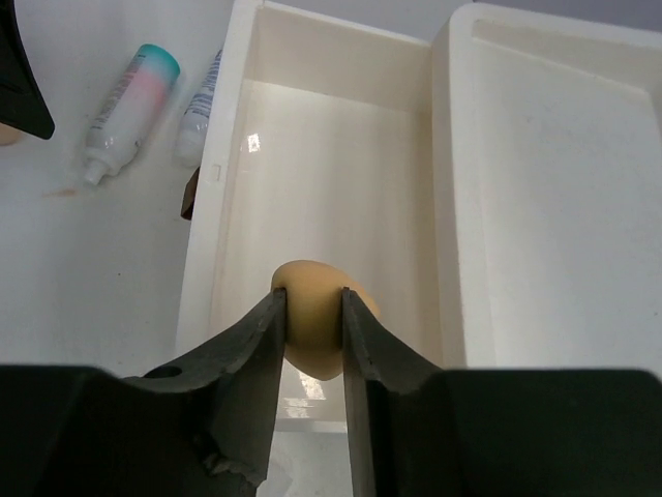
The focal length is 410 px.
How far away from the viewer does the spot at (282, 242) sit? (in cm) Roughly 27 cm from the viewpoint.
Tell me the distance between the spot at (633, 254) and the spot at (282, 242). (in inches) Just about 9 in.
